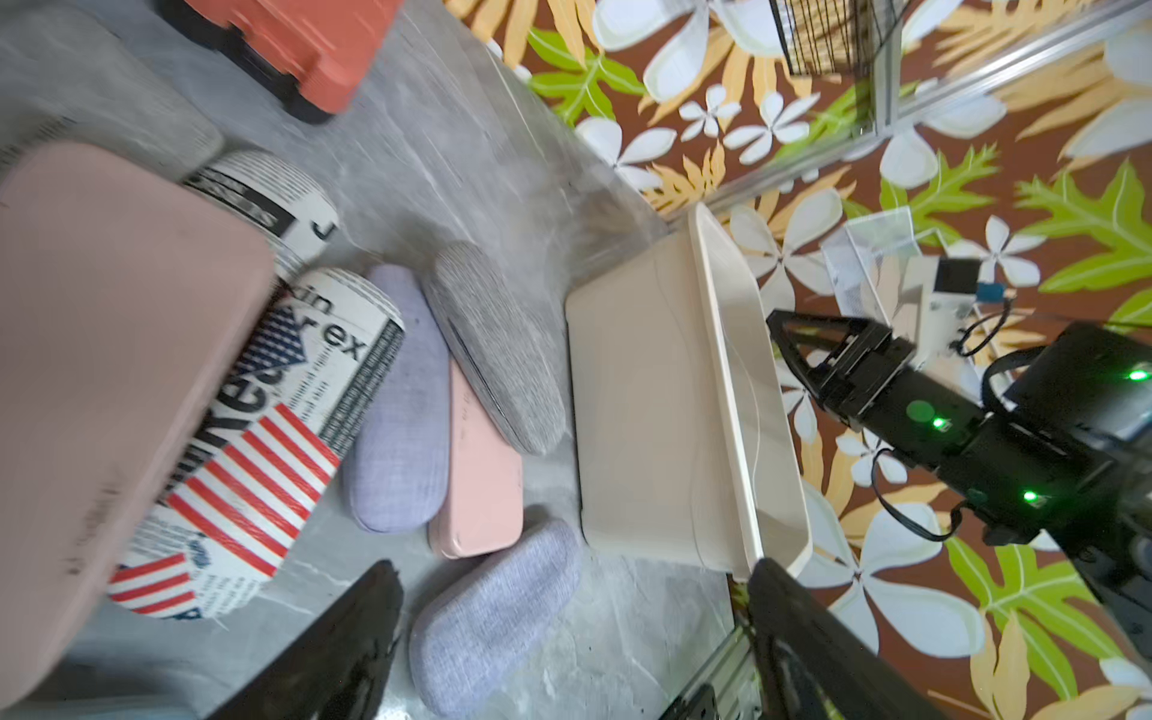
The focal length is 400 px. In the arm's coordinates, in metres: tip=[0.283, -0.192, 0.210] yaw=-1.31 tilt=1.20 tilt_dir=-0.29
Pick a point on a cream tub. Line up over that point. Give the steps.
Cream tub: pixel (636, 404)
Where the gripper would land: (282, 576)
Offset right in the image ≈ 0.238 m
Offset up in the image ≈ 0.130 m
Image right, in the arm's axes = (cos(yaw), sin(yaw)) = (cos(-1.31), sin(-1.31)) = (0.258, -0.966)
Image up, in the arm's axes = (-sin(yaw), cos(yaw)) = (0.966, 0.258)
Move = offset right × image right + offset up × image up = 0.238 × (0.258, -0.966) + 0.130 × (0.966, 0.258) = (0.187, -0.196) m
New position = tip + move = (0.283, -0.192) + (0.187, -0.196) = (0.470, -0.388) m
Length of the move = √(0.187² + (-0.196)²) = 0.271 m
Lined up before moving (within 0.02 m)? 0.271 ≥ 0.02, so no
